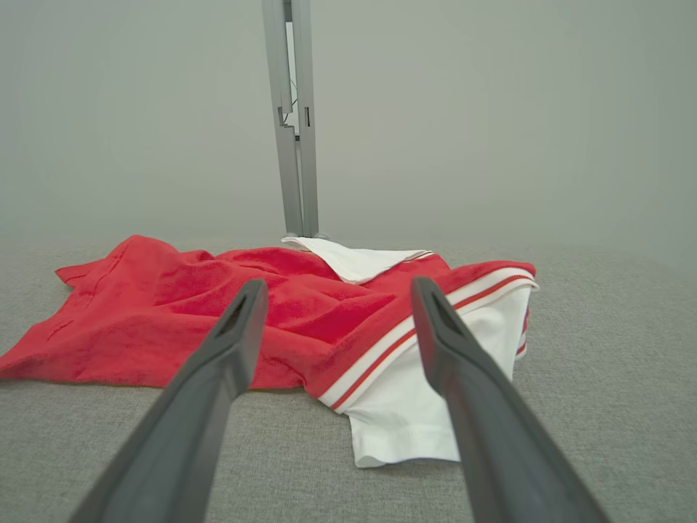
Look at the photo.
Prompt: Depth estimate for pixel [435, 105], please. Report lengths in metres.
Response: 0.648 metres

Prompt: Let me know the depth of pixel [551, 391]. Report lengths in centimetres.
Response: 26.0 centimetres

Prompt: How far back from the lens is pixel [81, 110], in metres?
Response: 0.684 metres

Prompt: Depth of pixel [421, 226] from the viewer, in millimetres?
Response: 762 millimetres

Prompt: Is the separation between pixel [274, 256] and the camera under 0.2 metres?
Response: no

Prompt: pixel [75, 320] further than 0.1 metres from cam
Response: yes

